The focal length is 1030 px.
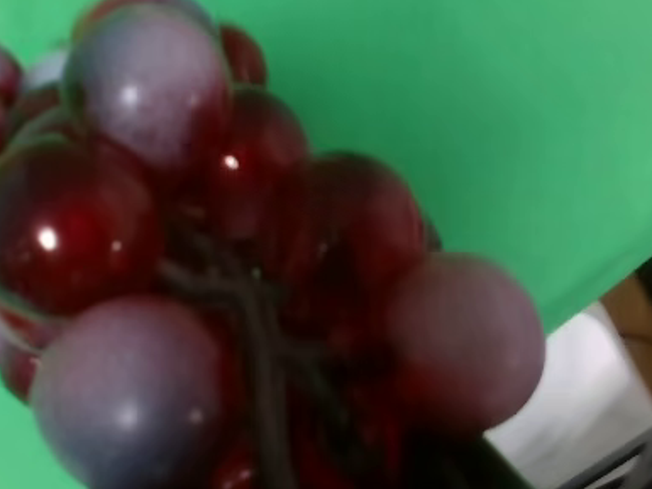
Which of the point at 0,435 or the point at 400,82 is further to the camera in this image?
the point at 400,82

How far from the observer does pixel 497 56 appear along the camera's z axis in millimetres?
466

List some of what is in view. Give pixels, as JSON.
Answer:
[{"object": "grapes", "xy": [197, 310]}]

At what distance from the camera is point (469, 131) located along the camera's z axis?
46.2 cm

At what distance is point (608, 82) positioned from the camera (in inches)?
19.59

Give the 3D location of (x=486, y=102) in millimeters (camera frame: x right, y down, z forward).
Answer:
(71, -63, 466)

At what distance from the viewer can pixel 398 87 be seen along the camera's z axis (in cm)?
44.3

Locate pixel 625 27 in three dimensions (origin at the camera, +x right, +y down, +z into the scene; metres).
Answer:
(0.140, -0.102, 0.500)

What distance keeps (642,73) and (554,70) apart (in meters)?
0.052

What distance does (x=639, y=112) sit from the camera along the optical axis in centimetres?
50.8

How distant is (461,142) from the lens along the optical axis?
461 millimetres

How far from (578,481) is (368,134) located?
34.2cm

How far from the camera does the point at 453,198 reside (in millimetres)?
462

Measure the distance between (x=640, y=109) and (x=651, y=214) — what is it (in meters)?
0.052

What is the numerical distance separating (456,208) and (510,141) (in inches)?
1.63

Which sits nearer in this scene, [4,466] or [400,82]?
[4,466]

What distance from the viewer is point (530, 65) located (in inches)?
18.73
